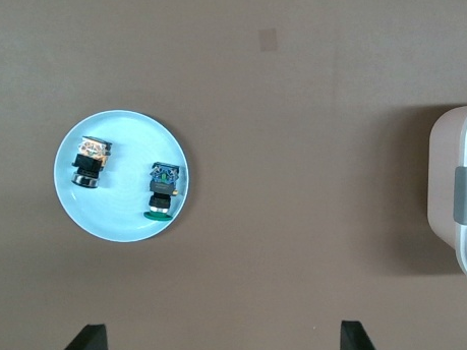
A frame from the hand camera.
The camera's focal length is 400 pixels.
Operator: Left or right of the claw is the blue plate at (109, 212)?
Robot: left
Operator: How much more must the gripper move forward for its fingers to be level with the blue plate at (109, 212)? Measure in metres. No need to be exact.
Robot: approx. 0.40 metres
